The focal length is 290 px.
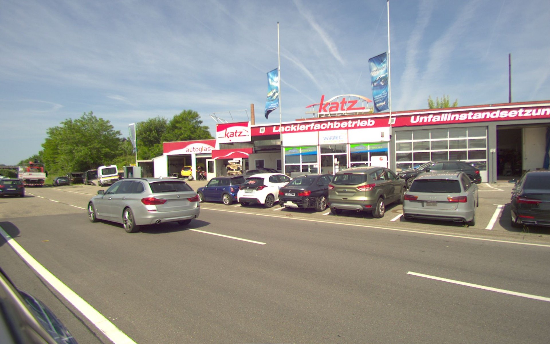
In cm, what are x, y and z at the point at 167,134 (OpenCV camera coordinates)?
(-1822, -618, 5039)

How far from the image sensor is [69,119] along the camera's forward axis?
4945cm

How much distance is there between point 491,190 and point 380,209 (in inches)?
391

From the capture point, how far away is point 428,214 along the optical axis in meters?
7.98

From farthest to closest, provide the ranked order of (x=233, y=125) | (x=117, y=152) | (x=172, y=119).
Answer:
1. (x=117, y=152)
2. (x=172, y=119)
3. (x=233, y=125)

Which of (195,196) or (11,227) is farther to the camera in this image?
(11,227)

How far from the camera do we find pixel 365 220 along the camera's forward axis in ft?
28.8

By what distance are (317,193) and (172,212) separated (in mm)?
6381

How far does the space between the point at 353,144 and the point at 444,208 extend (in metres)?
12.7

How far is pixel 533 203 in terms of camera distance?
6744mm

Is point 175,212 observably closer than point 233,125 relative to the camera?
Yes

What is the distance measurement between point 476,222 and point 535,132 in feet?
66.0

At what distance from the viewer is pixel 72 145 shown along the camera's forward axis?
2045 inches

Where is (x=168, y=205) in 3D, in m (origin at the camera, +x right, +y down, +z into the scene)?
(-2.34, 0.77, 6.56)

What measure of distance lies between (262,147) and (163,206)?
24253 millimetres

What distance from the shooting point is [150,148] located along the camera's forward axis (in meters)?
48.5

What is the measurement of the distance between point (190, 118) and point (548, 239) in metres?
44.6

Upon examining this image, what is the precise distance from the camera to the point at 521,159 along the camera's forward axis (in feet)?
84.6

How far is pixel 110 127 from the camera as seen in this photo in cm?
5275

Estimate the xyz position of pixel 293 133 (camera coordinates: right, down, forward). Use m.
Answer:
(1.68, -2.69, 21.12)

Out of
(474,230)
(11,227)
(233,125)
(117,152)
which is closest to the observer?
(474,230)

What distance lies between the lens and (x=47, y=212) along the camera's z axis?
1266cm

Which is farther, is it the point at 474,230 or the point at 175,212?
the point at 474,230
